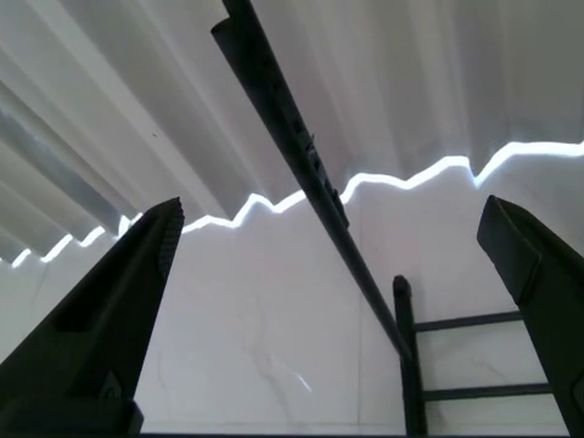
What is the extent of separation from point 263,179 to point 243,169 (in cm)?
6.4

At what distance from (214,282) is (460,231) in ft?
2.259

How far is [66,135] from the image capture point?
1.137 m

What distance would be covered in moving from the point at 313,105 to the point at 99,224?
0.957 meters

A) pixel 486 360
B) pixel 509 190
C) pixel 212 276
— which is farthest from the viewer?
pixel 212 276

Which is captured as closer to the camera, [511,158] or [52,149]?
[511,158]

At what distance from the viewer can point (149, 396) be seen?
101.6cm

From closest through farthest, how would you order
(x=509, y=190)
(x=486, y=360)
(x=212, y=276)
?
(x=486, y=360)
(x=509, y=190)
(x=212, y=276)

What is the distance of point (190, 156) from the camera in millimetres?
1131

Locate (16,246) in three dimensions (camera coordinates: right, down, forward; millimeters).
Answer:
(-1131, 113, 1629)

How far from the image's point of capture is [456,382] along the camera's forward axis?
0.755 meters

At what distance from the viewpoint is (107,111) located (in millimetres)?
1048

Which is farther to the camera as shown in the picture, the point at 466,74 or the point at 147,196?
the point at 147,196

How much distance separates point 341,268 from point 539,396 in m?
0.493

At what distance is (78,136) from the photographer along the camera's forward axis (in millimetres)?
1137

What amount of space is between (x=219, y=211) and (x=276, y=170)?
0.809ft

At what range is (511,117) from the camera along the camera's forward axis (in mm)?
937

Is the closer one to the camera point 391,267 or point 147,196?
point 391,267

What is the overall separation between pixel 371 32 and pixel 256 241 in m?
0.650

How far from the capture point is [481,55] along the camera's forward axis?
2.729 feet

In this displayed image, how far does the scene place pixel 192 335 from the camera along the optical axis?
1.081 meters

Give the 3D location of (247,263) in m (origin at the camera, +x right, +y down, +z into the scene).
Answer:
(-0.128, 0.131, 1.156)

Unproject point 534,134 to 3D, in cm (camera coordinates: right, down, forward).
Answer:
(60.2, -21.0, 95.8)
